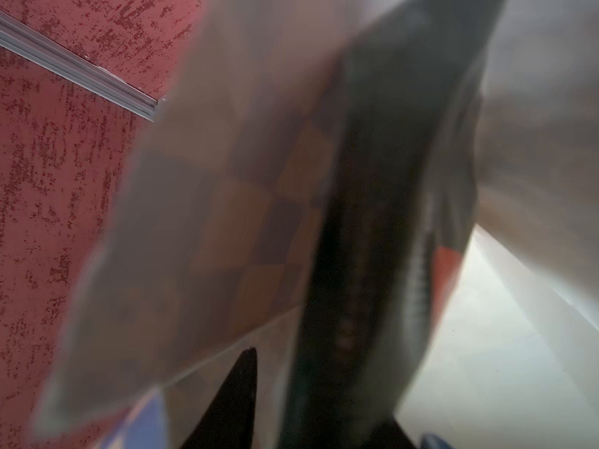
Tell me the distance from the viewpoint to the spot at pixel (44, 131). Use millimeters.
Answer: 407 millimeters
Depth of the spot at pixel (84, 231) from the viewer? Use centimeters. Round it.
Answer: 44 centimeters
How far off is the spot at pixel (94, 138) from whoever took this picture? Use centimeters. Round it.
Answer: 47 centimeters
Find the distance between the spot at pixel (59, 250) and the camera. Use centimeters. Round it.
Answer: 40 centimeters
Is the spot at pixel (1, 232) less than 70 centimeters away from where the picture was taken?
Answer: yes
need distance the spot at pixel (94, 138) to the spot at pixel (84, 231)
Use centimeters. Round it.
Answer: 17 centimeters
